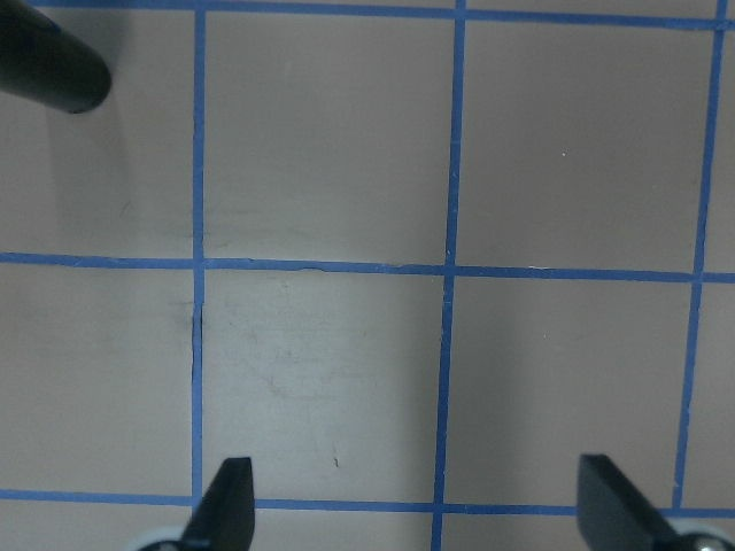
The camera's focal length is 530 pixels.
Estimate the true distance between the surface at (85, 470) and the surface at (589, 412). Roughly 0.505 m in a straight line.
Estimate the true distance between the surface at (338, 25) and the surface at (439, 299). Roughly 0.274 m in a straight line.
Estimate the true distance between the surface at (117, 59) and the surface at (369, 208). Roughly 0.273 m in a straight line.
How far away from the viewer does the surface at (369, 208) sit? Somewhere near 0.508 m.
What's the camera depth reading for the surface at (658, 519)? Somewhere near 0.112 m.
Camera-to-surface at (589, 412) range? Maybe 0.527 m.
